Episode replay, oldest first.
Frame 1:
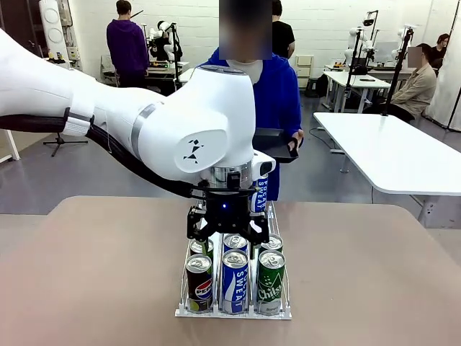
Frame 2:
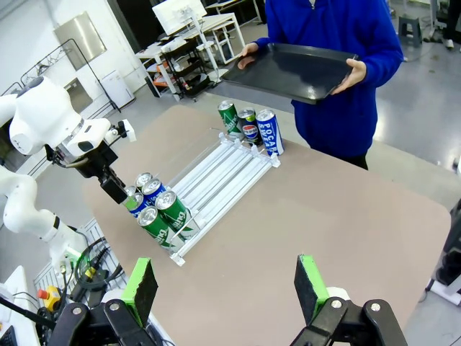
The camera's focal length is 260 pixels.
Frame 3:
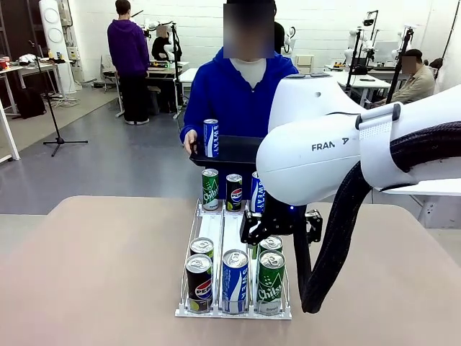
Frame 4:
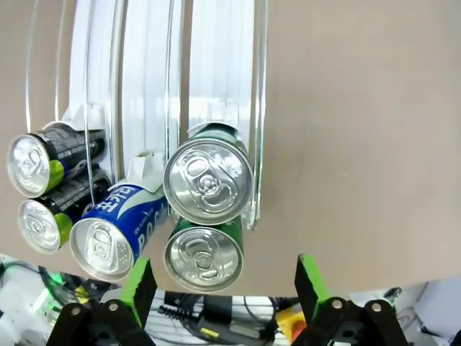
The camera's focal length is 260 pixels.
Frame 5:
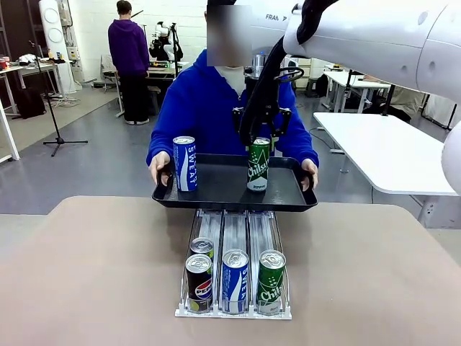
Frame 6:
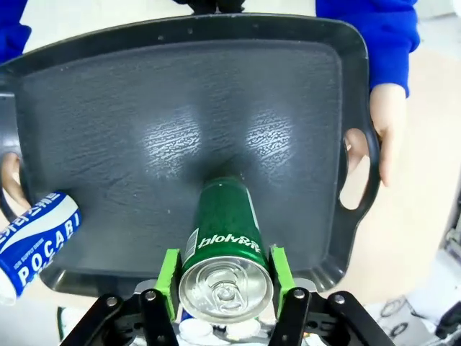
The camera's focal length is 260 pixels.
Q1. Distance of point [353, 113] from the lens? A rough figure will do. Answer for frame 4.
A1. Approx. 27 cm.

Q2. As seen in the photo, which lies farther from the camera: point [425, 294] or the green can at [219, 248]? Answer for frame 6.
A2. Point [425, 294].

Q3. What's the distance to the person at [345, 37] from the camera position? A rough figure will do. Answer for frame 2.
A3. Approx. 60 cm.

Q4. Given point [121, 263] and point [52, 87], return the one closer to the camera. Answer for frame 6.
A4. Point [52, 87].

